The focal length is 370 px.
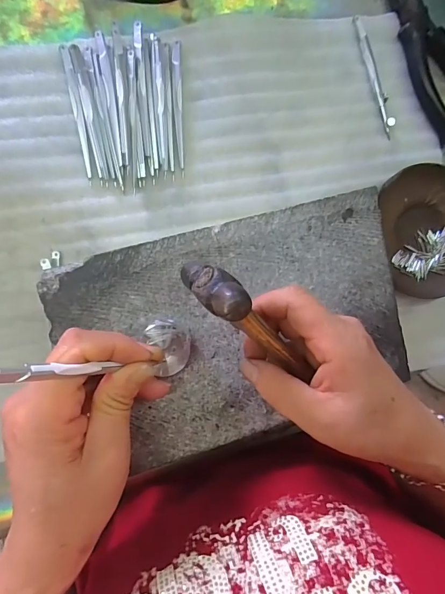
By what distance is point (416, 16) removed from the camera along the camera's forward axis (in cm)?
32.8

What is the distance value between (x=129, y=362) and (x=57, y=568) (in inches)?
4.00

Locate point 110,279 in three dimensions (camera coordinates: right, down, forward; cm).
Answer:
(-7.4, -1.2, 24.6)

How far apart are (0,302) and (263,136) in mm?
254

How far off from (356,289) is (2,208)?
27.4 centimetres

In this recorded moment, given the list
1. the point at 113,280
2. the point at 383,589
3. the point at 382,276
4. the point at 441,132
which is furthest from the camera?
the point at 441,132

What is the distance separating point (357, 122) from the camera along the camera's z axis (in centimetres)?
33.1

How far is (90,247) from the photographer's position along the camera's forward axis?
297 mm

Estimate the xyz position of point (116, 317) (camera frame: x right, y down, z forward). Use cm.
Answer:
(-7.1, 1.4, 24.8)

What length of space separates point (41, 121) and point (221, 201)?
15.3cm

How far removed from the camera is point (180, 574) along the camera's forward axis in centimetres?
20.5

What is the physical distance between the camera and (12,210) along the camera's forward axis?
0.926 feet

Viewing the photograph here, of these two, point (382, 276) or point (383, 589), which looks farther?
point (382, 276)

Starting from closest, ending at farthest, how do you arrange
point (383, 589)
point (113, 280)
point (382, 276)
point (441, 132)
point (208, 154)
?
point (383, 589)
point (113, 280)
point (382, 276)
point (208, 154)
point (441, 132)

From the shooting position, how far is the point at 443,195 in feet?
1.119

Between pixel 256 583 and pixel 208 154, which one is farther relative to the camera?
pixel 208 154

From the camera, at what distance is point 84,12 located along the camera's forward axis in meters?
0.296

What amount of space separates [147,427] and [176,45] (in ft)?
0.986

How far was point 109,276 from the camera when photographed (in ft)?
0.808

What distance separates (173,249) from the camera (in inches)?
9.93

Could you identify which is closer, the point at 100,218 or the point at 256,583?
the point at 256,583

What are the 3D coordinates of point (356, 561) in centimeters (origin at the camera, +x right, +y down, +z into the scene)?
(7.1, 14.0, 19.5)

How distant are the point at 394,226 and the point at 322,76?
0.147 meters
